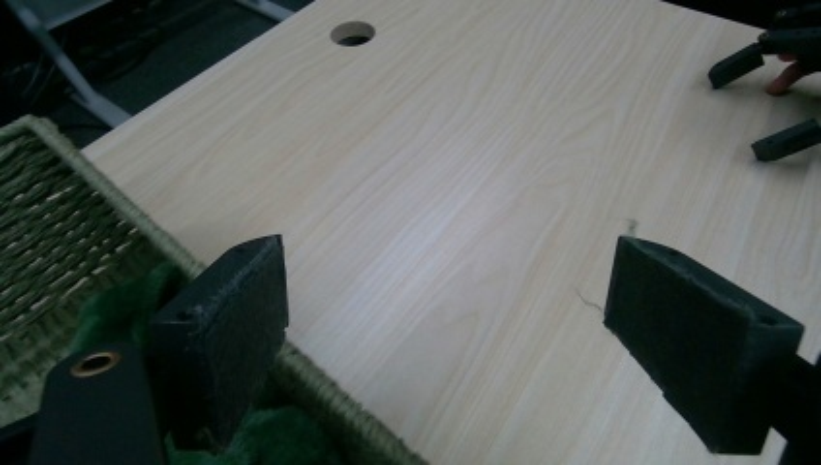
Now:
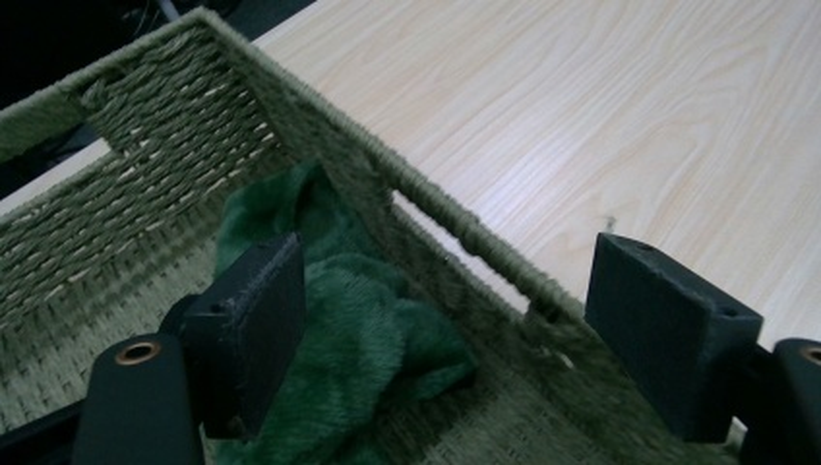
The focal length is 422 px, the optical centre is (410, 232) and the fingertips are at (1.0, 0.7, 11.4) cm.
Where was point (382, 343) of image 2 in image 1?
out of view
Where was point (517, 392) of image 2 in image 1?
out of view
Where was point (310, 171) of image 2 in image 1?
[170, 274]
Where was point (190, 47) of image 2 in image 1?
[19, 156]
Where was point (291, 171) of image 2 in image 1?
[149, 274]
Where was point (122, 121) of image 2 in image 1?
out of view
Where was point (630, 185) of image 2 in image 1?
[501, 251]
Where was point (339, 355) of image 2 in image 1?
out of view
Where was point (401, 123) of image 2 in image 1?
[282, 201]
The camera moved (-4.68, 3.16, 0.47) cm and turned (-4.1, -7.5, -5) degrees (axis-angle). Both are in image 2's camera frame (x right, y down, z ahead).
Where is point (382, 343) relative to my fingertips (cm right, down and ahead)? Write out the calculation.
Same point in image 1: out of view, so can't triangulate
Depth ≈ 17.4 cm
Right of the camera = (x − centre x) × depth / focal length = (382 − 410) × 17.4 / 422 = -1.2 cm
Down from the camera = (y − centre y) × depth / focal length = (343 − 232) × 17.4 / 422 = 4.6 cm
From the fingertips = (right, down, depth) − fingertips = (-1.2, 4.6, 17.4) − (1.0, 0.7, 11.4) = (-2.2, 3.9, 6.0) cm
If I closed now, would that point be between the fingertips? no
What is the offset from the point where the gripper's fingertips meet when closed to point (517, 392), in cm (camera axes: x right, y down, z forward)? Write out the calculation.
Same point in image 1: out of view, so can't triangulate
Depth ≈ 22.2 cm
Right of the camera = (x − centre x) × depth / focal length = (517 − 410) × 22.2 / 422 = 5.6 cm
Down from the camera = (y − centre y) × depth / focal length = (392 − 232) × 22.2 / 422 = 8.4 cm
From the fingertips = (right, down, depth) − fingertips = (5.6, 8.4, 22.2) − (1.0, 0.7, 11.4) = (4.6, 7.7, 10.8) cm
If I closed now, would that point be between the fingertips? no
